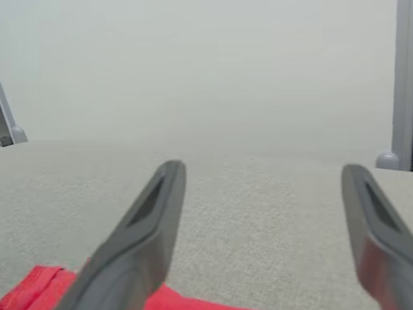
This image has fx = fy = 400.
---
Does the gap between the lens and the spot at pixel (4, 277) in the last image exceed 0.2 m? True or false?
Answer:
true
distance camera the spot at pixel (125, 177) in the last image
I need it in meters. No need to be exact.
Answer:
0.46 m
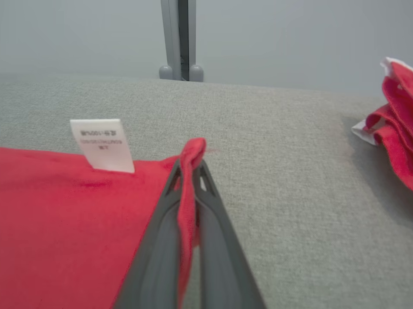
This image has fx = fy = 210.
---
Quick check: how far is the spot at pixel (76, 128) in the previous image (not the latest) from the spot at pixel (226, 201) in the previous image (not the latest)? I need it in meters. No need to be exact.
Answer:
0.79 m
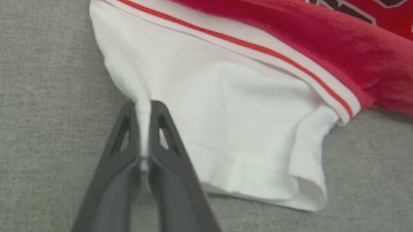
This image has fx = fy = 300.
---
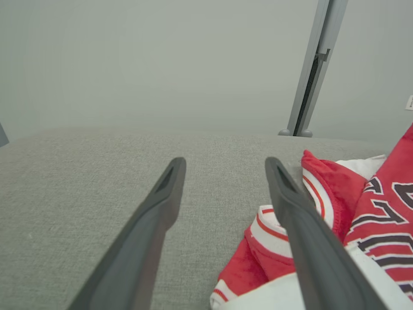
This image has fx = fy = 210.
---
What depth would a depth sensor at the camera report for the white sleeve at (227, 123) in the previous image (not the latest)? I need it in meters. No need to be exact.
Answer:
0.14 m
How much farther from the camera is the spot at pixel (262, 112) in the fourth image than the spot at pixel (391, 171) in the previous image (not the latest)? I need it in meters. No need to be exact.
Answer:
0.50 m
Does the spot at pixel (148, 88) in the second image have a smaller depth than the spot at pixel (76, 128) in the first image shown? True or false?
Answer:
true
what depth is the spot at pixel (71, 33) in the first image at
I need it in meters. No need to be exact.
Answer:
0.95 m
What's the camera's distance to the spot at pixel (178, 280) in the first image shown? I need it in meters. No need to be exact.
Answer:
0.29 m
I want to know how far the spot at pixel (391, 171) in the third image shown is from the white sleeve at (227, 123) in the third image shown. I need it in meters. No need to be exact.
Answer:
0.09 m
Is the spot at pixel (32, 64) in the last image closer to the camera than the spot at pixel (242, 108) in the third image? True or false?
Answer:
false
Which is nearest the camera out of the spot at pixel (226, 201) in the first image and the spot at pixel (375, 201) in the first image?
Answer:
the spot at pixel (375, 201) in the first image
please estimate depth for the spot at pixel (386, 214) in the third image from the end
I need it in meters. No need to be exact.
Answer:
0.15 m
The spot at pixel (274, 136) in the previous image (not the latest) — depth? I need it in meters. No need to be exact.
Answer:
0.15 m
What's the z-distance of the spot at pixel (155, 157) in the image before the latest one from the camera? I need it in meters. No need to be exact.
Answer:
0.08 m
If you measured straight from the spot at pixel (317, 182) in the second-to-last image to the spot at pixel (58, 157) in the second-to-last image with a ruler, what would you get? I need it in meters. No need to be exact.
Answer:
0.11 m
